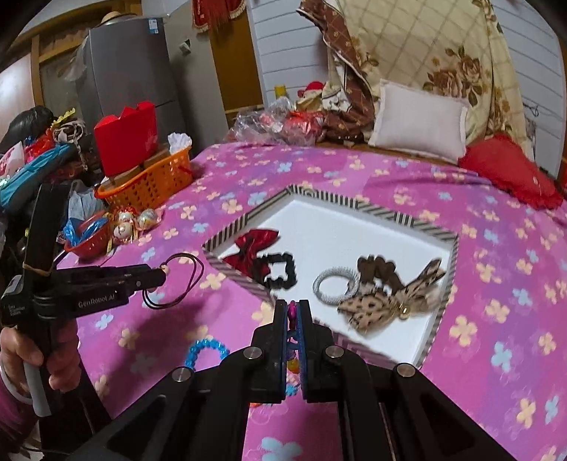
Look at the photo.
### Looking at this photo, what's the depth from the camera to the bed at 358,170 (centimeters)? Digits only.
57.0

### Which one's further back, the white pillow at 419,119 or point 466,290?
white pillow at 419,119

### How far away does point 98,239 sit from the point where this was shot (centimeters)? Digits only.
42.1

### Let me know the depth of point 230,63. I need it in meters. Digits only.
1.170

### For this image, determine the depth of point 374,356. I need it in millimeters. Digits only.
176

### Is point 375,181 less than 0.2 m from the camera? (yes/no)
No.

